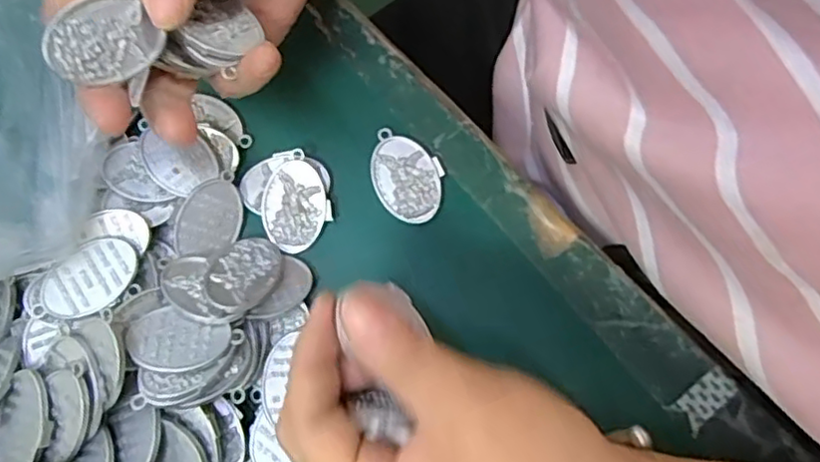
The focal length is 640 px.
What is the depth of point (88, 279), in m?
0.278
